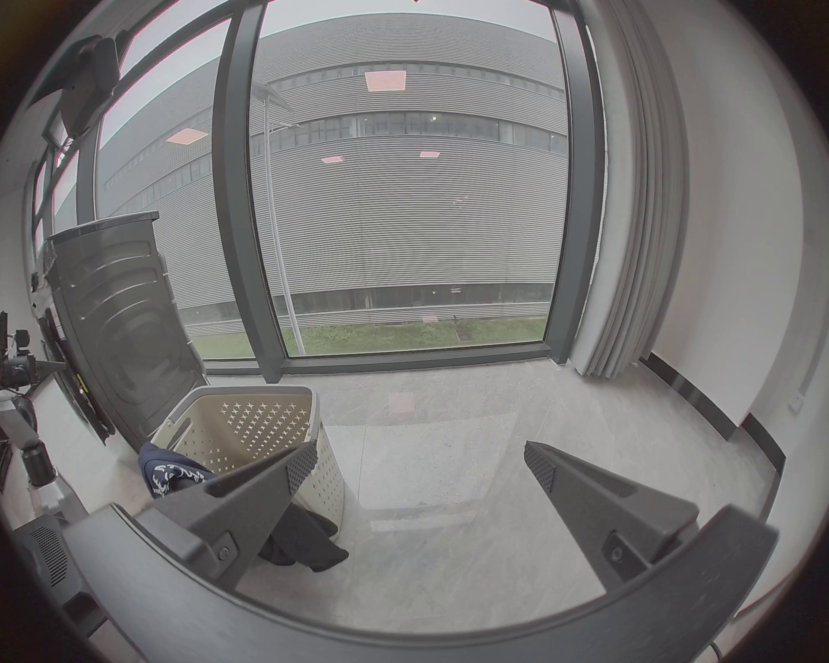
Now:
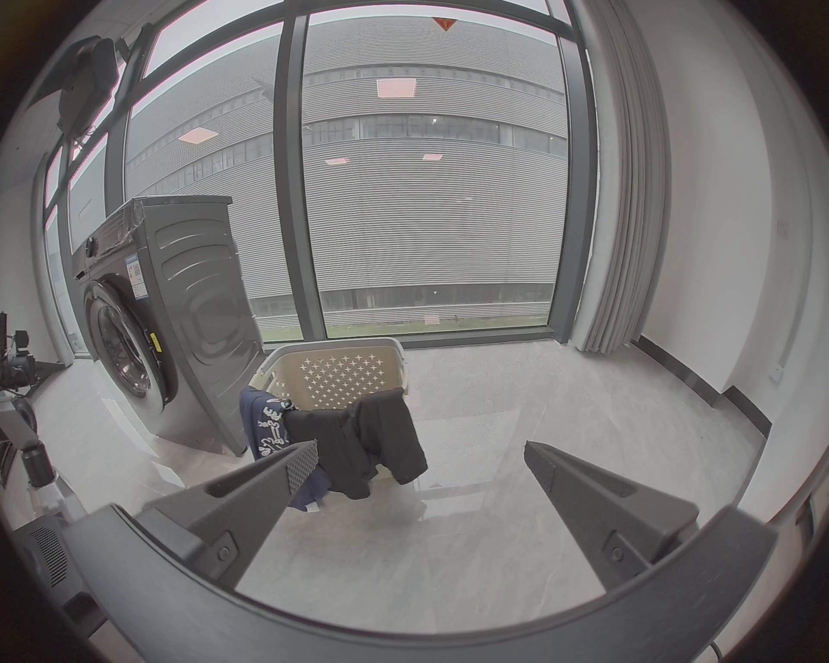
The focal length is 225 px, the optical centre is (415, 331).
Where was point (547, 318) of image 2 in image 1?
[544, 331]
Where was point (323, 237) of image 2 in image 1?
[273, 245]
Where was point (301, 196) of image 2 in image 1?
[246, 199]
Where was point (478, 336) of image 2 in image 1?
[458, 357]
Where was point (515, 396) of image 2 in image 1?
[494, 441]
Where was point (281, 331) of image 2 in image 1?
[240, 349]
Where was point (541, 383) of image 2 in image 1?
[529, 420]
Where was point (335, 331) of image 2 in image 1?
[295, 350]
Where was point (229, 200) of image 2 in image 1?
[156, 215]
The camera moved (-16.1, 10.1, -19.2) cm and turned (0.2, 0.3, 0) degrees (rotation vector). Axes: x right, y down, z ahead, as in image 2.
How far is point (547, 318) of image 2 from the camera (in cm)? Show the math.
Match in image 1: (544, 331)
Lens distortion: too large to triangulate
Estimated depth ~ 138.1 cm
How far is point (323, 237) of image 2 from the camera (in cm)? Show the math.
Match in image 1: (273, 245)
Lens distortion: too large to triangulate
Estimated depth ~ 104.5 cm
